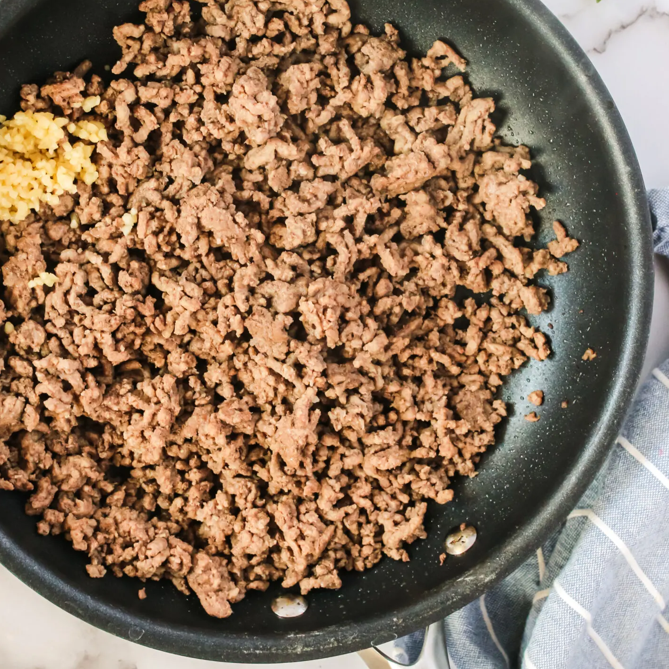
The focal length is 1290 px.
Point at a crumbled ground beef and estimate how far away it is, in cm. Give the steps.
Location: (253, 300)
Opposite edges: (88, 572), (437, 44)
Size in pixels = sqrt((437 - 88)^2 + (572 - 44)^2) = 633 px
Physical size: about 25.2 cm
Depth = focal length * physical size / size in pixels = 1290 * 25.2 / 633 = 51.4 cm
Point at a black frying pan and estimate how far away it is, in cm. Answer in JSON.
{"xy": [423, 15], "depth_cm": 52.9}
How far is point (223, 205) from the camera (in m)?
0.51
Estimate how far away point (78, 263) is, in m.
0.51
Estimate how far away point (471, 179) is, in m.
0.53
